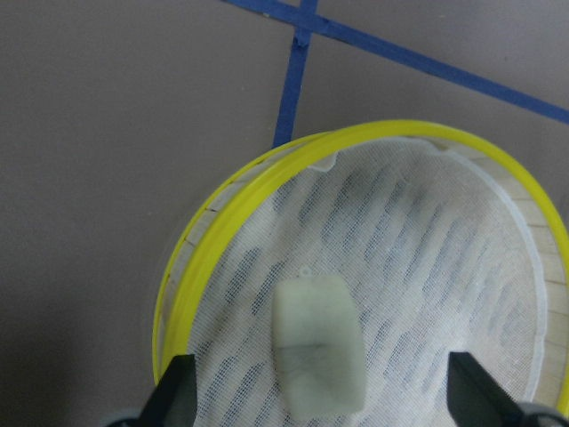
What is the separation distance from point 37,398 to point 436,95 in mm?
275

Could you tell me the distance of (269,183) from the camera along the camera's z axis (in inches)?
6.46

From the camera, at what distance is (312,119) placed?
233mm

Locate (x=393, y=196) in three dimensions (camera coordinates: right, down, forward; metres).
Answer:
(0.057, -0.009, 0.222)

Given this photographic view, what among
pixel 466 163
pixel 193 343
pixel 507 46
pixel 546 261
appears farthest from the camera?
pixel 507 46

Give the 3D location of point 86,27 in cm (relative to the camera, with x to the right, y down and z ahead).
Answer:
(-9.5, -8.7, 19.3)

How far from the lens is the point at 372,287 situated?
0.728ft

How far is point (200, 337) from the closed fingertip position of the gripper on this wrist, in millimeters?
61

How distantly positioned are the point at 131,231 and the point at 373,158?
0.127 m

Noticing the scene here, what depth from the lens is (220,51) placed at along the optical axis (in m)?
0.214

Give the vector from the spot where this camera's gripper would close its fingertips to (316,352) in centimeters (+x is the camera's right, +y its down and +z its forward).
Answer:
(0.2, 1.3, 5.1)

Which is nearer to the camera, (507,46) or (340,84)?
(340,84)

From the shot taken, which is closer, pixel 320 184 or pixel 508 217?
pixel 320 184

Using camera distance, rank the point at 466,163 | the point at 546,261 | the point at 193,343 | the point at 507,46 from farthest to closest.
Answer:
1. the point at 507,46
2. the point at 546,261
3. the point at 466,163
4. the point at 193,343

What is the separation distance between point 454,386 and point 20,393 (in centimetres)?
18.9

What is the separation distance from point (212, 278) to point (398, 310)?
0.106 metres

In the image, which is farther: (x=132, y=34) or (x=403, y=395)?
(x=403, y=395)

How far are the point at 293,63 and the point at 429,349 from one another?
0.590 feet

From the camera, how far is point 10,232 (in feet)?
0.609

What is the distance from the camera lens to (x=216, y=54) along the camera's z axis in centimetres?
21.4

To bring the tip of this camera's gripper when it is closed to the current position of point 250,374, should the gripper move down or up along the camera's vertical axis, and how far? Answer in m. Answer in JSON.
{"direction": "down", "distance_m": 0.021}

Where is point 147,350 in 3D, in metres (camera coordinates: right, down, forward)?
(-0.071, 0.070, 0.207)

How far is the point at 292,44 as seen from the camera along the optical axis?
8.95 inches

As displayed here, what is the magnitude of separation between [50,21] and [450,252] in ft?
0.774

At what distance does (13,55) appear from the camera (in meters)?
0.184

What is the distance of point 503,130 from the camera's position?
28.0cm

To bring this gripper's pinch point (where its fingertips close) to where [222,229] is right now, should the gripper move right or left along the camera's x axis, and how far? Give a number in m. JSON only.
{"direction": "left", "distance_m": 0.037}
